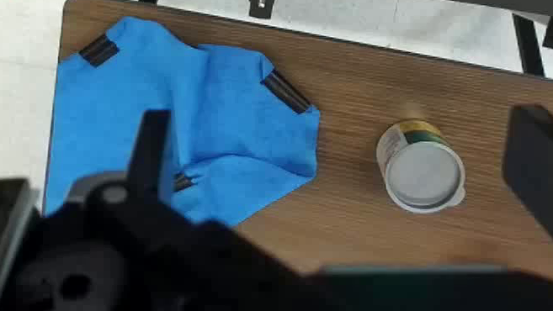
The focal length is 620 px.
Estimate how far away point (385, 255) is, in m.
0.594
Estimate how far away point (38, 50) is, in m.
1.289
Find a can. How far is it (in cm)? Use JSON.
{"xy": [422, 173], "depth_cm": 50.1}
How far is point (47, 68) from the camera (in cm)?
129.8
